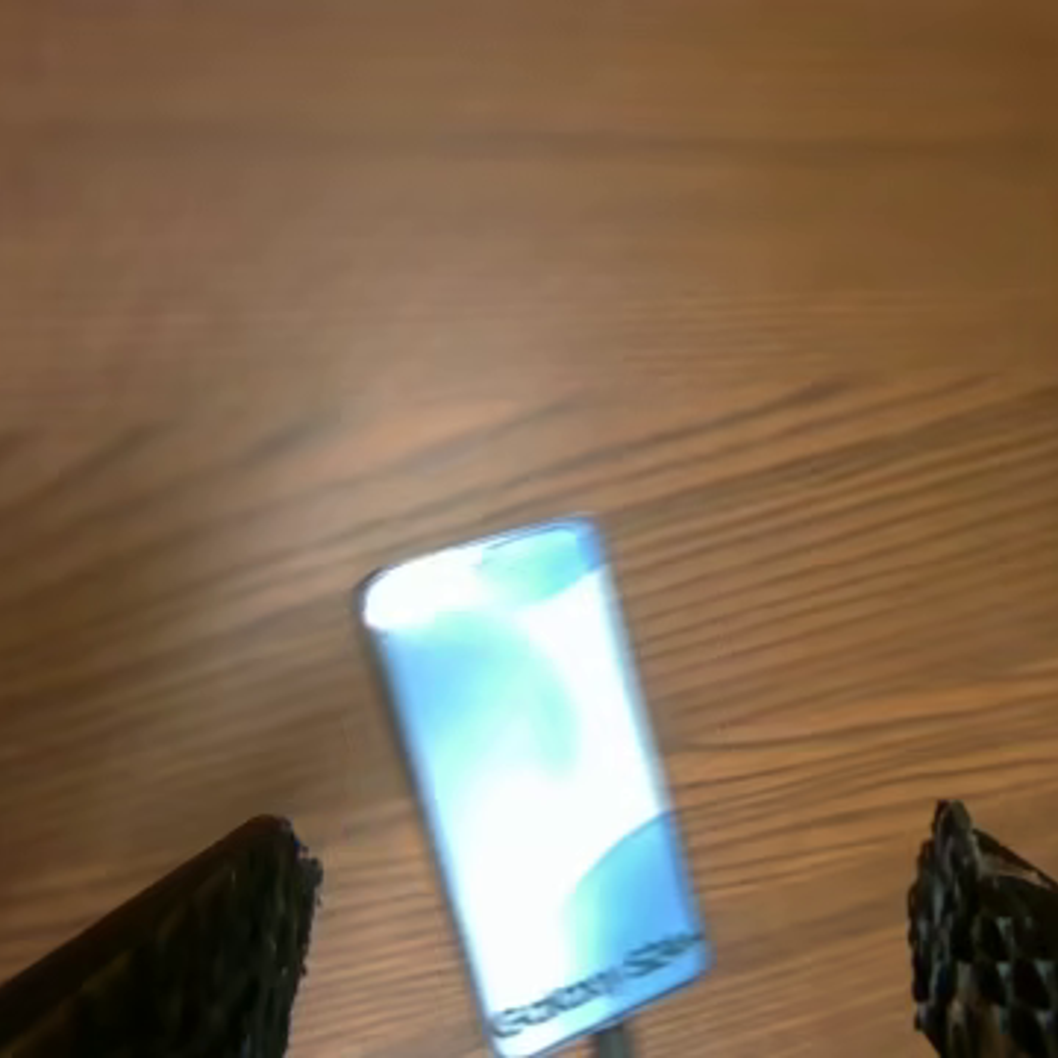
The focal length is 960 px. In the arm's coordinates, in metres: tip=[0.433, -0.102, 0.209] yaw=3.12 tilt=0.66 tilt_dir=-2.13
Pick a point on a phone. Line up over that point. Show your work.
Phone: at (489, 615)
Where the gripper would land: (360, 704)
Error right in the image ~ 0.036 m
Error up in the image ~ 0.027 m
Image right, in the arm's axes = (cos(yaw), sin(yaw)) = (cos(3.12), sin(3.12)) = (-1.000, 0.022)
Image up, in the arm's axes = (-sin(yaw), cos(yaw)) = (-0.022, -1.000)
Move = error right * image right + error up * image up = 0.036 * (-1.000, 0.022) + 0.027 * (-0.022, -1.000) = (-0.037, -0.026) m
New position = tip + move = (0.433, -0.102) + (-0.037, -0.026) = (0.396, -0.128) m
Length of the move = sqrt((-0.037)**2 + (-0.026)**2) = 0.045 m
Lined up before the move (within 0.02 m)? 0.045 >= 0.02, so no
